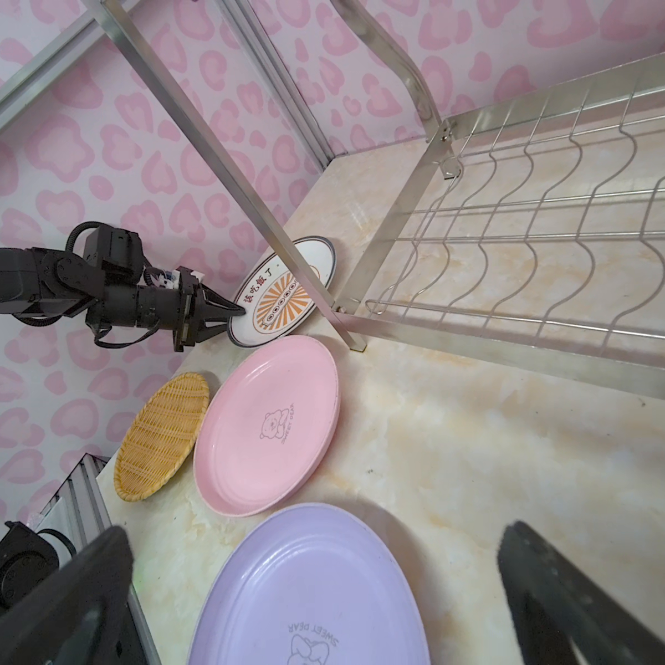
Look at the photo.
**Is the pink plate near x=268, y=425 positioned to the left or right of the gripper in this frame?**
Left.

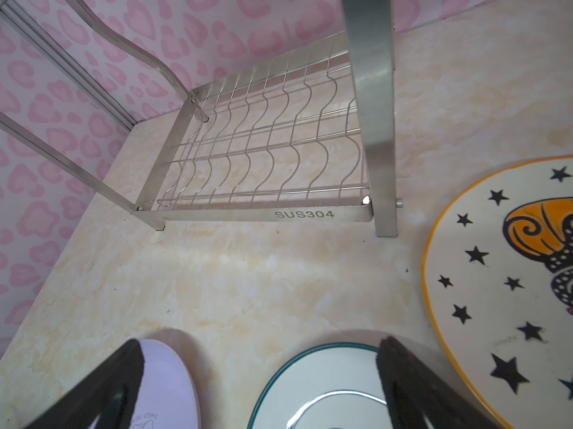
**Is the dish rack near x=284, y=152 positioned to the left or right of the gripper in this frame?**
Right.

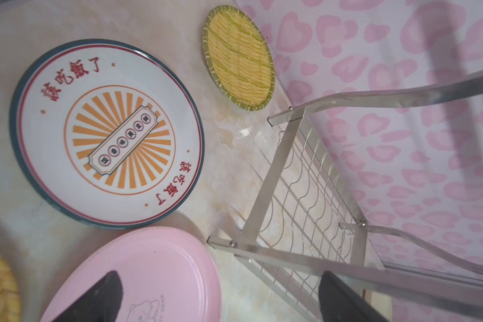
**Is the pink plate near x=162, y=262 positioned to the left or right of the gripper in this frame?**
Left.

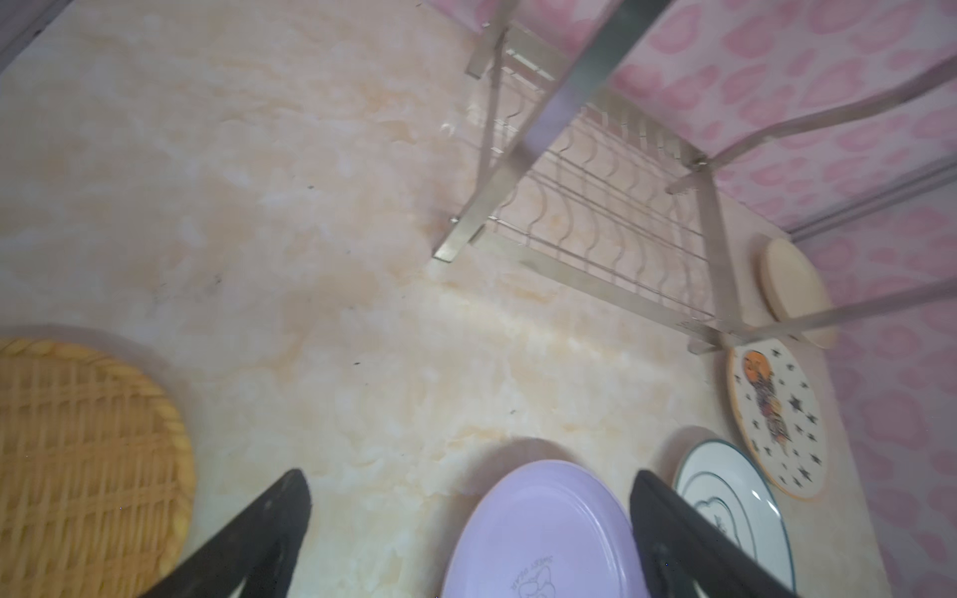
**Is the pink plate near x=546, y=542 positioned to the left or right of the gripper in this frame?**
Right.

